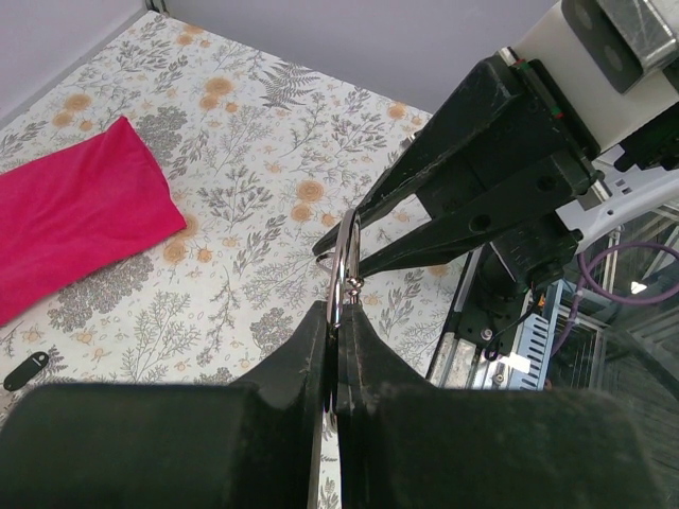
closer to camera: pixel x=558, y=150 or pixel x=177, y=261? pixel x=558, y=150
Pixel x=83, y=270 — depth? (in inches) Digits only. 19.6
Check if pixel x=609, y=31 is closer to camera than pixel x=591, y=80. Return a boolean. True
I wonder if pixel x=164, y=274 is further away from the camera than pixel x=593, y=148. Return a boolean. True
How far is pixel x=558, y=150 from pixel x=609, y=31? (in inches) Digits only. 1.8
